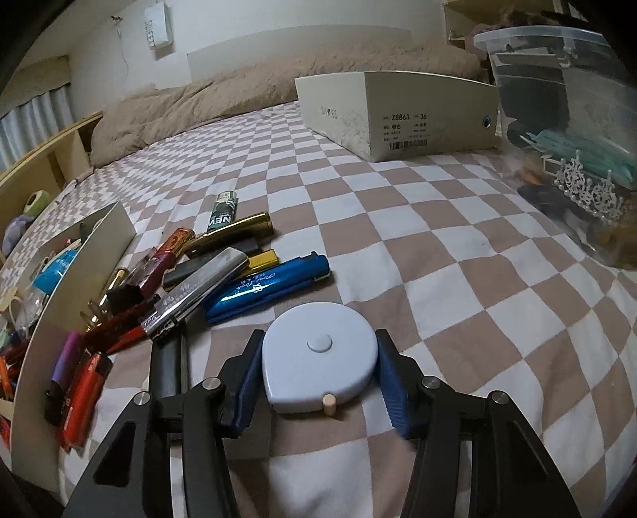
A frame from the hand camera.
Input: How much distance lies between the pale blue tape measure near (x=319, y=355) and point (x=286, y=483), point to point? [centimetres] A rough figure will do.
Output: 6cm
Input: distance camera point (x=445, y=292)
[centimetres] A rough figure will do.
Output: Roughly 12cm from the viewpoint.
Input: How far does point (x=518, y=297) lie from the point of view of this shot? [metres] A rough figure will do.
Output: Roughly 0.10m.
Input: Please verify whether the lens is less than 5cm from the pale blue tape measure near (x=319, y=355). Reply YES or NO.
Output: NO
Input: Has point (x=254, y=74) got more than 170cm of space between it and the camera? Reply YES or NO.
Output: NO
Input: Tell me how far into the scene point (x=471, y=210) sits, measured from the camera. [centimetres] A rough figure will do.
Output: Around 18cm.
